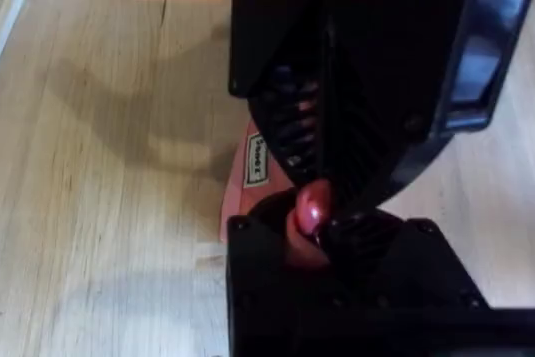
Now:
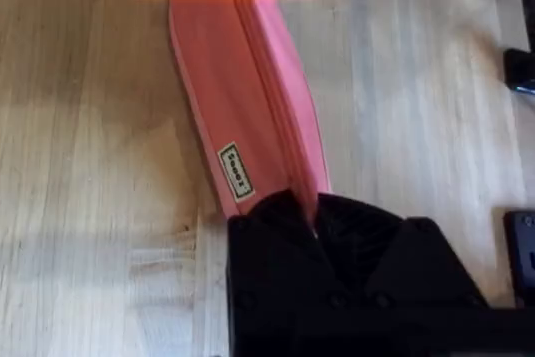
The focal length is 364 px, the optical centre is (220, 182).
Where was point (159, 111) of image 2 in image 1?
[220, 115]
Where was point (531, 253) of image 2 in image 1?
out of view
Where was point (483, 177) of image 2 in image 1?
out of view
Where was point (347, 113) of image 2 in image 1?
hidden
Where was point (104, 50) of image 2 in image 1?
[170, 65]
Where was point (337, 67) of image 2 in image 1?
hidden
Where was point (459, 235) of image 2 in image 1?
out of view
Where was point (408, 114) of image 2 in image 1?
hidden
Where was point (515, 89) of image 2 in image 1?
out of view
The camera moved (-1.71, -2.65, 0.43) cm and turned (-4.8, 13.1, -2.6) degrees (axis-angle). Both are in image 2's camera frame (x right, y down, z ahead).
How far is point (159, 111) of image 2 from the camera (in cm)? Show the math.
Match in image 1: (220, 115)
Lens distortion: small
Without the rotation = (220, 115) rotated by (4.8, -13.1, 2.6) degrees = (138, 79)
Shift in y = 79 - 111 = -32 px
Pixels from centre = 79 - 182 = -103 px
Depth = (focal length * move down - pixels from centre * move ahead) / shift = (364 * (-2.65) - (-103) * 0.43) / (-32) = (-964.6 - (-44.29)) / (-32) = -920.31 / (-32) = 28.8 cm
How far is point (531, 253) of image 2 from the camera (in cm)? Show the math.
Match in image 1: out of view, so can't triangulate
Estimated depth: about 32.9 cm
